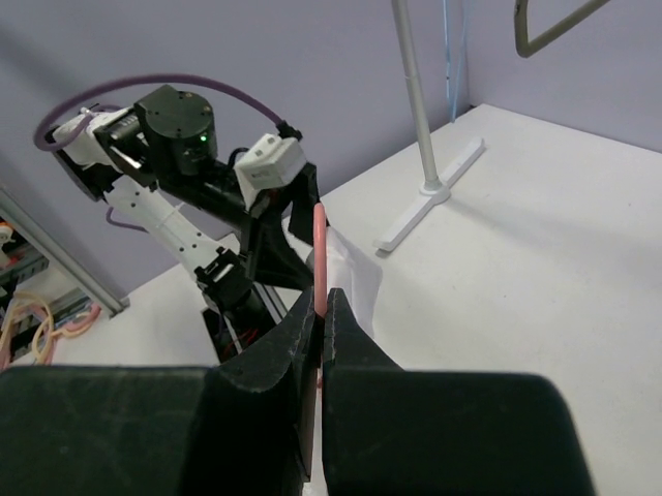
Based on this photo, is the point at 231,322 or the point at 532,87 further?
the point at 532,87

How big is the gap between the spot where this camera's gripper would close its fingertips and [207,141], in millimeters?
265

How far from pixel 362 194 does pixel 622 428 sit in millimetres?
626

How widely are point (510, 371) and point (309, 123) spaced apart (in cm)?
64.1

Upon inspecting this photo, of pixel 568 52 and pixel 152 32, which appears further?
pixel 568 52

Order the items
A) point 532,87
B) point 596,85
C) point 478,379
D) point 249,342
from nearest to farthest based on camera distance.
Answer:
point 478,379, point 249,342, point 596,85, point 532,87

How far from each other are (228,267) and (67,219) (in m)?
0.39

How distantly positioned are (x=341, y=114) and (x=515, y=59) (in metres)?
0.40

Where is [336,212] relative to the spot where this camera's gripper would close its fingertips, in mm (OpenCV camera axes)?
(-2, -91, 746)

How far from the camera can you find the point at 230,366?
0.252 feet

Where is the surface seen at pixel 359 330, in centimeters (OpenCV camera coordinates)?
(0.5, 2.1, 10.0)

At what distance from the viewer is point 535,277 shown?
0.61 metres

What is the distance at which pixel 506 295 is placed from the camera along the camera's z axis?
60.1 centimetres

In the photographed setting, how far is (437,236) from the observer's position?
2.431 feet

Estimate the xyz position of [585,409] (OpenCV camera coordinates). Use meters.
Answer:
(0.278, 0.187, 0.455)

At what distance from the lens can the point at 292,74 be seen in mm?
828

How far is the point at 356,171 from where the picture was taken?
3.308ft

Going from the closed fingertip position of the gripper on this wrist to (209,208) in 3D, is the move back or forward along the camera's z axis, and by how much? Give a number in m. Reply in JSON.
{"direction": "forward", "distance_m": 0.262}

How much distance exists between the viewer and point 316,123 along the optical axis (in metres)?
0.90

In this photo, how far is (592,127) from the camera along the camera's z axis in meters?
0.81

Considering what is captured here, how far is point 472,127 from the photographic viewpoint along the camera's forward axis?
3.214 feet

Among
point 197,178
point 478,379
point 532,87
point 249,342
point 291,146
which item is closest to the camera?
point 478,379

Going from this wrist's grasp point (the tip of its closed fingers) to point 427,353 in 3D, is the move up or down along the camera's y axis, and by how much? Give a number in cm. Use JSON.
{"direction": "down", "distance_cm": 13.4}

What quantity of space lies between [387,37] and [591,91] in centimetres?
42.5

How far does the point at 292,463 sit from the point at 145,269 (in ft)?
3.06

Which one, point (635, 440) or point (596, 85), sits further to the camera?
point (596, 85)

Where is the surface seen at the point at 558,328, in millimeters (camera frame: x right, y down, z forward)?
(290, 110, 536)
